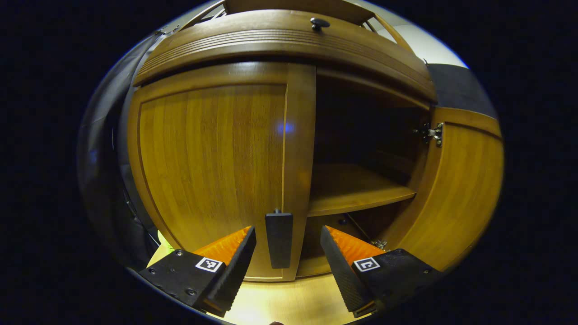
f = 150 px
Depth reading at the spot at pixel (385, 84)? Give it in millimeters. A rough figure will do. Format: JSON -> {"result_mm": 140}
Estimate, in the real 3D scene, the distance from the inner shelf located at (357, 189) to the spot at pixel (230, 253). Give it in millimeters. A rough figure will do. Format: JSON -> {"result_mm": 230}
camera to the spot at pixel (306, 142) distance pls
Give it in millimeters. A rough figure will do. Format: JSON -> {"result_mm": 152}
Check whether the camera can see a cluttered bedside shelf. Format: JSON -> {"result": false}
